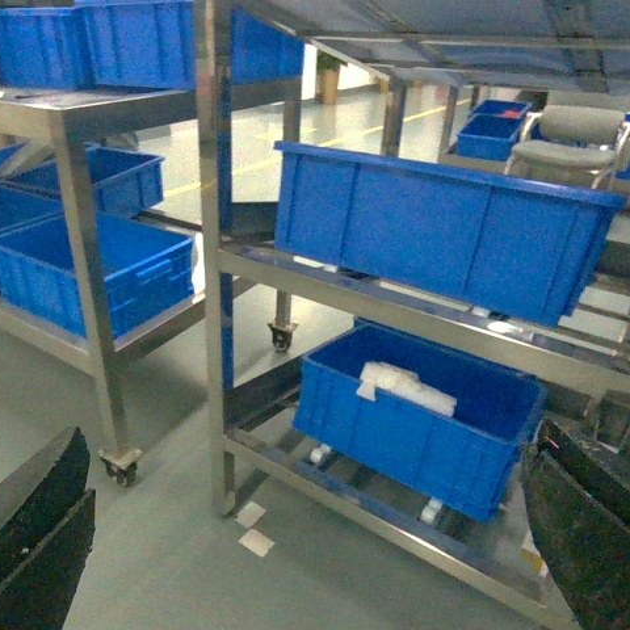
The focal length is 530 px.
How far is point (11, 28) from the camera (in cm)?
129.4
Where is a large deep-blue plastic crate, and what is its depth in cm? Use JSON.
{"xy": [458, 460], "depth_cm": 92.7}
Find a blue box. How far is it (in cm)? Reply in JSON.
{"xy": [511, 246], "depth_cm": 68.2}
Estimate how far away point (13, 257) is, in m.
1.26
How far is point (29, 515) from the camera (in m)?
0.08
